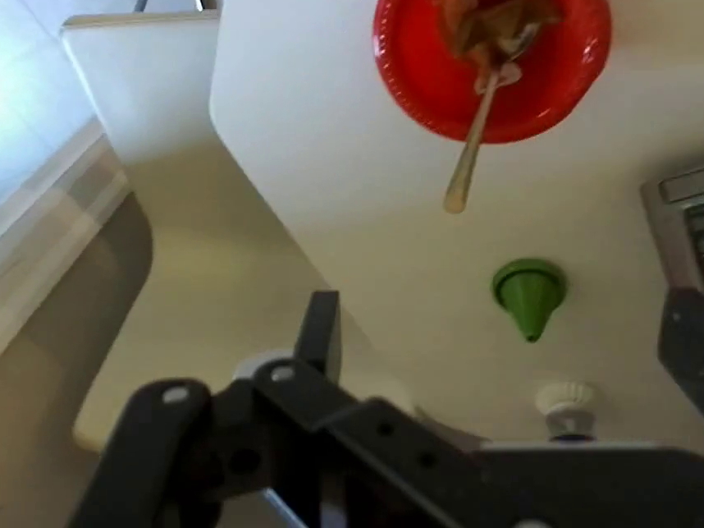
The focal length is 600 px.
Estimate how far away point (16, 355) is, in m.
0.814
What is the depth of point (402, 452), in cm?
8.6
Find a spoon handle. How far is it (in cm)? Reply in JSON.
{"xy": [455, 200], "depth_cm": 42.9}
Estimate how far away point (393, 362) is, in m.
0.693
